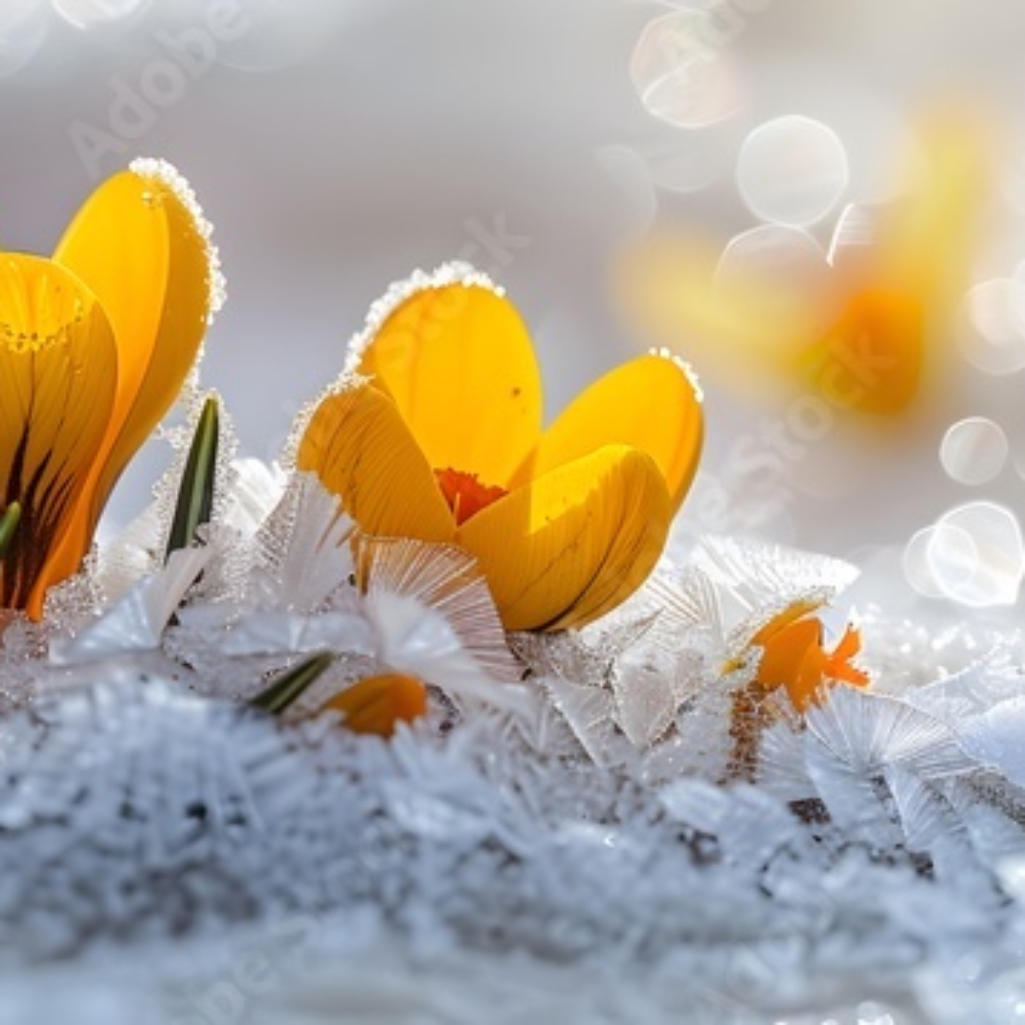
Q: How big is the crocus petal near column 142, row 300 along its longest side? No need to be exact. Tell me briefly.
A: Maybe 4 cm.
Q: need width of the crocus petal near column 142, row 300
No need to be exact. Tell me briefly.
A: Around 2 cm, I'd say.
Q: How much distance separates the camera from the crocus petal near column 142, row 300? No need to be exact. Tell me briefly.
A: 34 cm.
